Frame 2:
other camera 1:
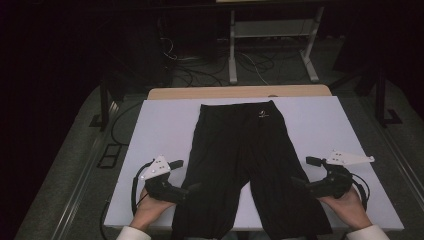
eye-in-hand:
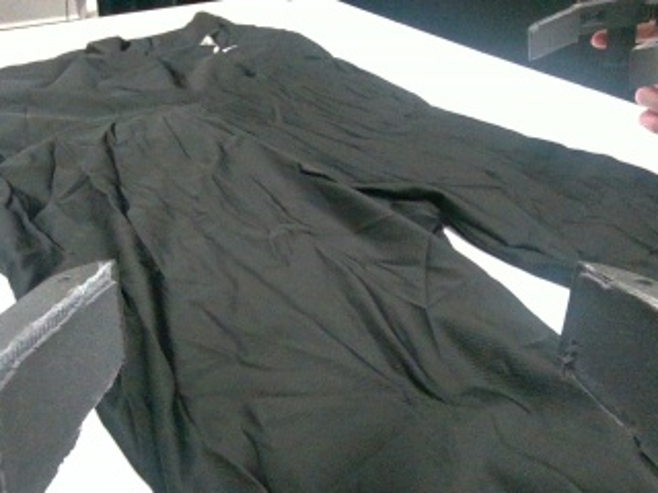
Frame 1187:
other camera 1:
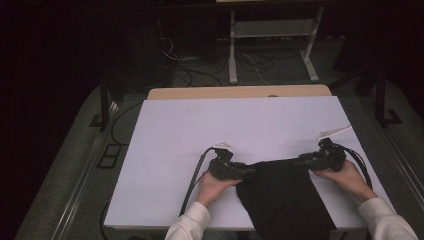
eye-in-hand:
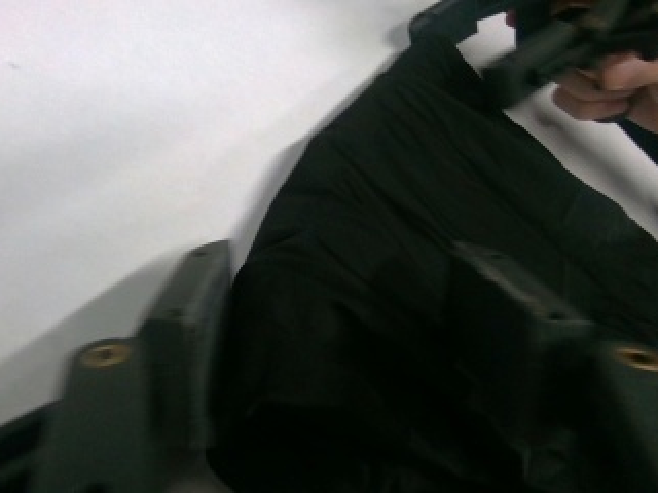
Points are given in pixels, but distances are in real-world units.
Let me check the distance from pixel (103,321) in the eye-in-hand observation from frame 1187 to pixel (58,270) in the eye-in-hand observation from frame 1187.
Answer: 1.5 centimeters
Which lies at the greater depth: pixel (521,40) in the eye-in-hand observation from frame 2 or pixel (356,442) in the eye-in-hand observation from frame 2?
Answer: Pixel (521,40) in the eye-in-hand observation from frame 2
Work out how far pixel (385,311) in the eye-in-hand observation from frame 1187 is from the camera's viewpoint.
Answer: 10.2 centimeters
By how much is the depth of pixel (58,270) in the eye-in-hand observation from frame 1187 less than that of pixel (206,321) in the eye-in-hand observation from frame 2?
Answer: 9.6 centimeters
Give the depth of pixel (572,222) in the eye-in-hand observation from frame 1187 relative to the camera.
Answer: 22.0 centimeters
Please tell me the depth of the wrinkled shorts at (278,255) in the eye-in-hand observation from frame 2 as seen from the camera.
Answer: 22.5 centimeters
